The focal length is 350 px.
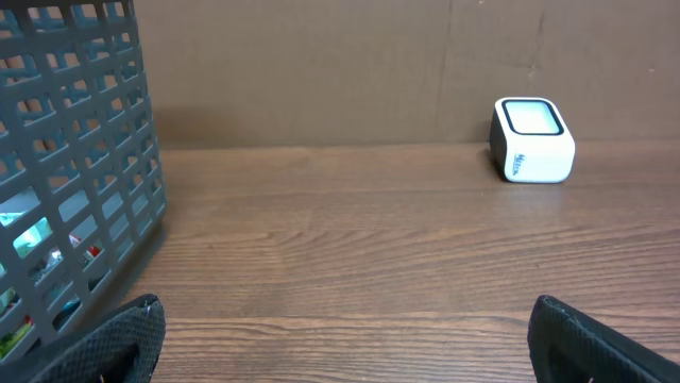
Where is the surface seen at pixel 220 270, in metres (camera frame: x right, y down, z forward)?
(-0.125, 0.081, 0.356)

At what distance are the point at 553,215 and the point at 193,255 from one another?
0.428m

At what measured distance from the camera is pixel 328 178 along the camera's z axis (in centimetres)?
52.3

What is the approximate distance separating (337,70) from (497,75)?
0.270m

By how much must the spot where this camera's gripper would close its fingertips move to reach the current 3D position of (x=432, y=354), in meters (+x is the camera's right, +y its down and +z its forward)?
(0.072, 0.093, 0.173)

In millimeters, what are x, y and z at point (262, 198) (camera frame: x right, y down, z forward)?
(-109, 8, 479)

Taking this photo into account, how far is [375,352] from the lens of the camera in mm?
271

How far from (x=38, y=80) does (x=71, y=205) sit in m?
0.094

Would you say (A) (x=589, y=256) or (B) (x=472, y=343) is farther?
(A) (x=589, y=256)

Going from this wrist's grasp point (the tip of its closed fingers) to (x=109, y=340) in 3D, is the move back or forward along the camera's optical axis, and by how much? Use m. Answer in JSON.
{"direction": "back", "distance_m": 0.022}

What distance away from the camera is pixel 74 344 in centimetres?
6.5

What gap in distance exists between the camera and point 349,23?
548mm

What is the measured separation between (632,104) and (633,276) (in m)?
0.415

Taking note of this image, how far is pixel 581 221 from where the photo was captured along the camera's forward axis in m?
0.412

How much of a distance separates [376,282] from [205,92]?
0.468 m

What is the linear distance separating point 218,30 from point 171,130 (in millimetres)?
207

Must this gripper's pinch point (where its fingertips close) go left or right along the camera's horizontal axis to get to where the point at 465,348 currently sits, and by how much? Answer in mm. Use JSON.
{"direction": "right", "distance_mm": 100}

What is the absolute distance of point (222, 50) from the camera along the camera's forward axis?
574 millimetres

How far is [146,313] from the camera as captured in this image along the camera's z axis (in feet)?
0.281

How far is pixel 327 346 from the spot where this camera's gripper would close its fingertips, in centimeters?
20.4

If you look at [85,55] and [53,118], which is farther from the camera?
[85,55]

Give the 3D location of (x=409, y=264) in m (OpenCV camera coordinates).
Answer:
(0.070, 0.074, 0.356)

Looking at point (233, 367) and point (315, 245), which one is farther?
point (315, 245)

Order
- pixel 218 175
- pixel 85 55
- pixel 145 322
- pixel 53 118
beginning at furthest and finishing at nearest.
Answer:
pixel 218 175 → pixel 85 55 → pixel 53 118 → pixel 145 322

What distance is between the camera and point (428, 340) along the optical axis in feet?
0.915

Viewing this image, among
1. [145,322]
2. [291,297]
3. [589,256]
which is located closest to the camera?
[145,322]

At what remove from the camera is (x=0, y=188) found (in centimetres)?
19.5
